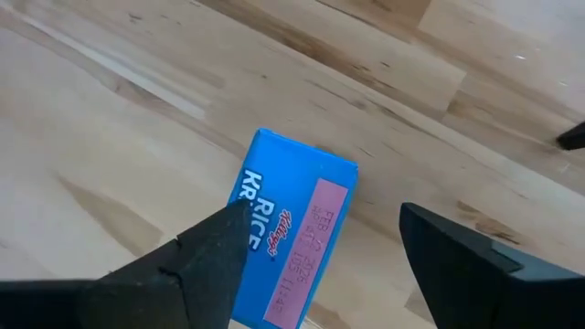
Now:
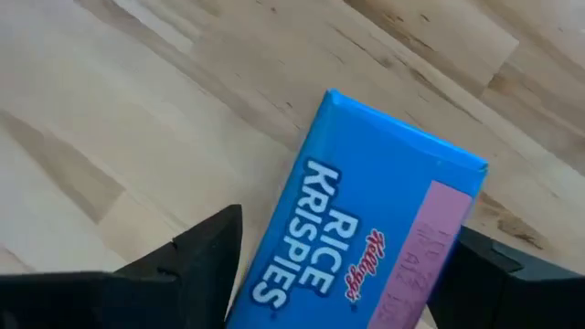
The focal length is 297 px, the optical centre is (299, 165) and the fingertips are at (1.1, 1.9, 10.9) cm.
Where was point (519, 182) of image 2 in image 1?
[488, 188]
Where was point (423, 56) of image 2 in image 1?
[389, 95]
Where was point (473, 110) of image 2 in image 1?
[437, 132]
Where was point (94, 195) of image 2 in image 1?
[141, 241]
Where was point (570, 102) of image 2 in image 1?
[519, 115]
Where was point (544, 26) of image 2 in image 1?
[484, 56]
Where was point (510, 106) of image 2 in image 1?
[468, 125]
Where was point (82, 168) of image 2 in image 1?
[133, 222]
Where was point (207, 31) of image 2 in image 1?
[215, 100]
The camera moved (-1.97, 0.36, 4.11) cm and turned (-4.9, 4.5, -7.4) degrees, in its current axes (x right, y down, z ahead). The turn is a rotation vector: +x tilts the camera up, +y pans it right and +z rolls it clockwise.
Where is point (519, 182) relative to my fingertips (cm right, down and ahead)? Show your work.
Same point in image 1: (488, 188)
Lens distortion: small
Without the rotation = (488, 188) rotated by (4.9, -4.5, 7.4) degrees = (453, 184)
Shift in x = 453 − 519 = -66 px
Pixels from centre = 453 − 299 = 154 px
Depth = (focal length × move right − pixels from centre × move ahead) / shift = (297 × (-1.97) − 154 × 4.11) / (-66) = (-585.09 − 632.94) / (-66) = -1218.03 / (-66) = 18.5 cm
Right of the camera ≈ 13.9 cm
Down from the camera ≈ 1.1 cm
From the fingertips = (right, down, depth) − fingertips = (13.9, 1.1, 18.5) − (1.1, 1.9, 10.9) = (12.8, -0.8, 7.6) cm
Would closing now pinch that exact spot? no
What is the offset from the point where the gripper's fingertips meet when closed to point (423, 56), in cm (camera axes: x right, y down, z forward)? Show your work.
Same point in image 1: (389, 95)
Lens distortion: small
Without the rotation = (389, 95) rotated by (4.9, -4.5, 7.4) degrees = (376, 80)
Shift in x = 376 − 423 = -47 px
Pixels from centre = 376 − 299 = 77 px
Depth = (focal length × move right − pixels from centre × move ahead) / shift = (297 × (-1.97) − 77 × 4.11) / (-47) = (-585.09 − 316.47) / (-47) = -901.56 / (-47) = 19.2 cm
Right of the camera = (x − centre x) × depth / focal length = (423 − 299) × 19.2 / 297 = 8.0 cm
Down from the camera = (y − centre y) × depth / focal length = (56 − 165) × 19.2 / 297 = -7.0 cm
From the fingertips = (right, down, depth) − fingertips = (8.0, -7.0, 19.2) − (1.1, 1.9, 10.9) = (6.9, -8.9, 8.3) cm
Would closing now pinch that exact spot? no
